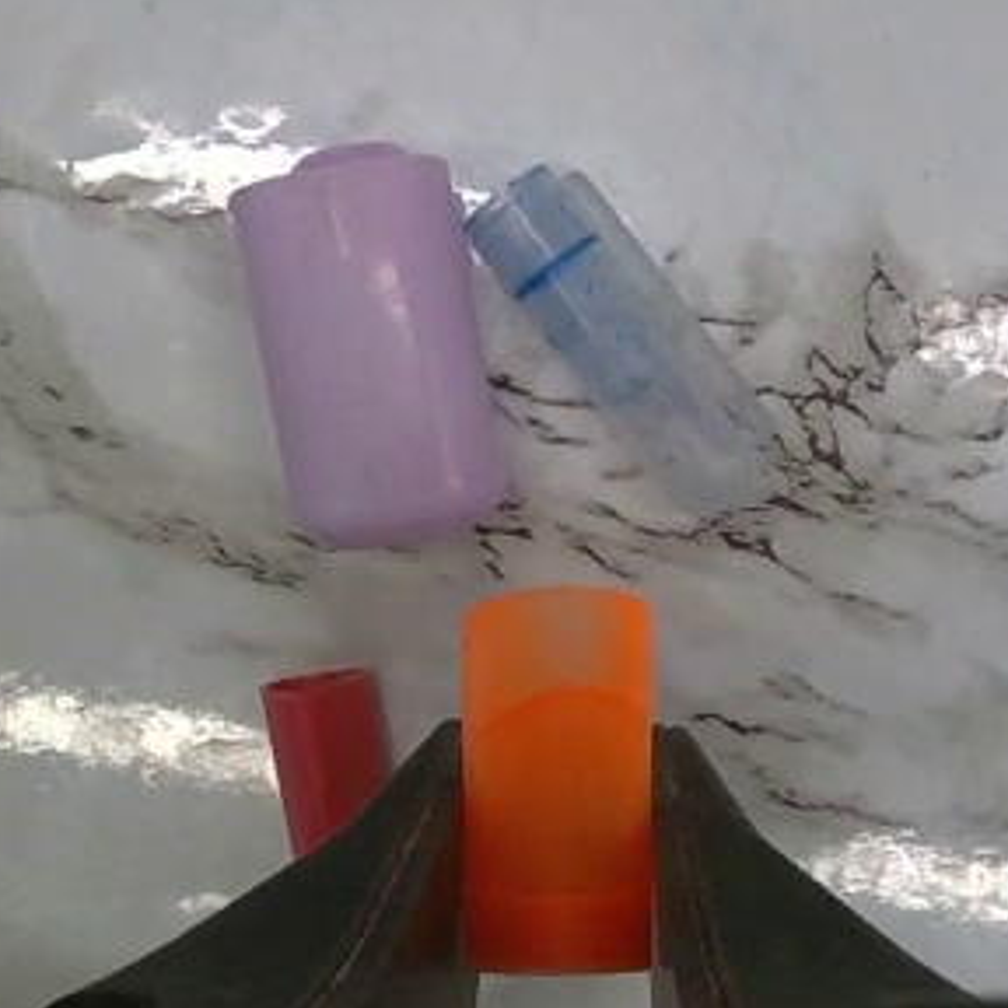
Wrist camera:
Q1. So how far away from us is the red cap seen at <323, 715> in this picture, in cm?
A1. ~15.9 cm

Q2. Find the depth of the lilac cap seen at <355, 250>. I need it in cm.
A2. ~14.3 cm

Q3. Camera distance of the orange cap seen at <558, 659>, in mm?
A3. ~132 mm

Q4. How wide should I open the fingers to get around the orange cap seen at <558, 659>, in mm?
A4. ~17 mm

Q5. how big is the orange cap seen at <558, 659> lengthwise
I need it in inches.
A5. ~1.4 in

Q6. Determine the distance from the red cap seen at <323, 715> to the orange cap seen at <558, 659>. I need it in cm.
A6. ~4.0 cm

